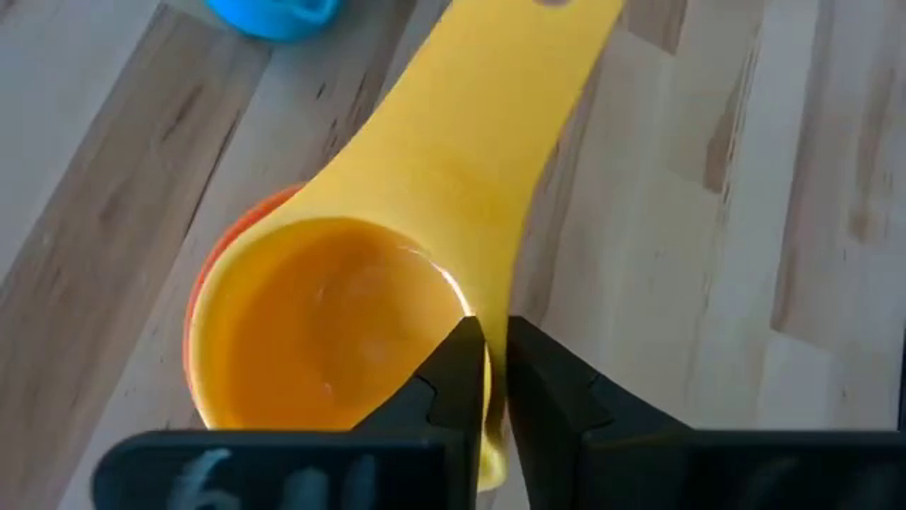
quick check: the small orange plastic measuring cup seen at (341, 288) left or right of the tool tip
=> left
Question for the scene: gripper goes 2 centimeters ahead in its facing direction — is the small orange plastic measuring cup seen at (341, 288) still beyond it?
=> no
